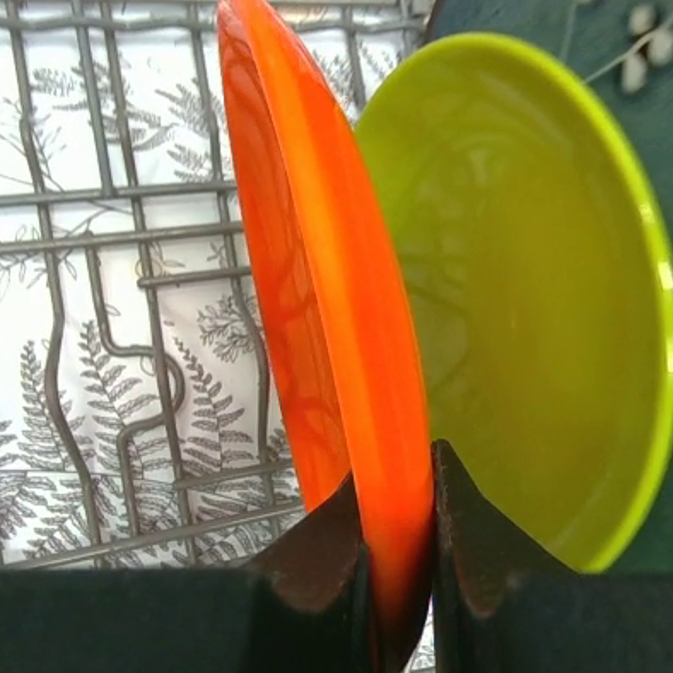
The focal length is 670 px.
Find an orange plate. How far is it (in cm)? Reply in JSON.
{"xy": [325, 269], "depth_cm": 9.6}
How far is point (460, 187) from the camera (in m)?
0.183
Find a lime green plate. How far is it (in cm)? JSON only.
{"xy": [520, 204], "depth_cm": 16.2}
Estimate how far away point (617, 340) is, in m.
0.138
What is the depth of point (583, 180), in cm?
13.9
